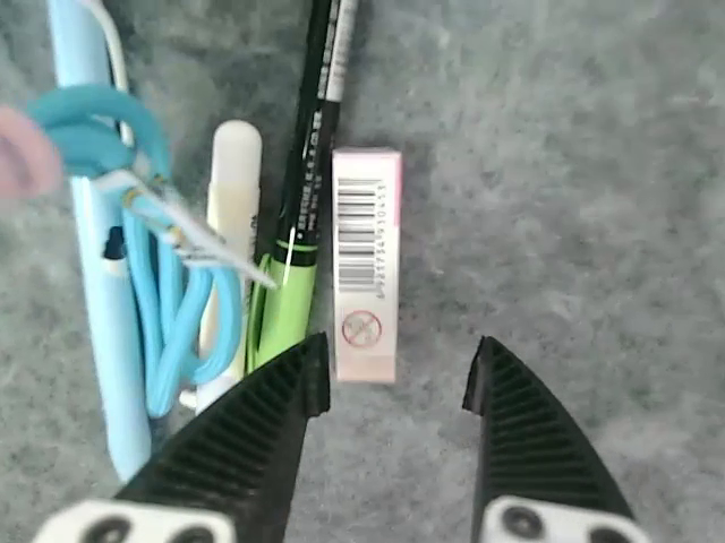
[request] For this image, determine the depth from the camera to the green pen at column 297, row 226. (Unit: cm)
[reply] 12.5 cm.
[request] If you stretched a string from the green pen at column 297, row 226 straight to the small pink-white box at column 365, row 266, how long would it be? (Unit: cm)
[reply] 1.9 cm.
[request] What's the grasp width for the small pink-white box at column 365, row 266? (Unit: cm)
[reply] 1.6 cm.
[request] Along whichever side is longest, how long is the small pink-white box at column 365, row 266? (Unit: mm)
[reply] 59 mm.
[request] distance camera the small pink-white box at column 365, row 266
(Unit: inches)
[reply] 5.0 in.
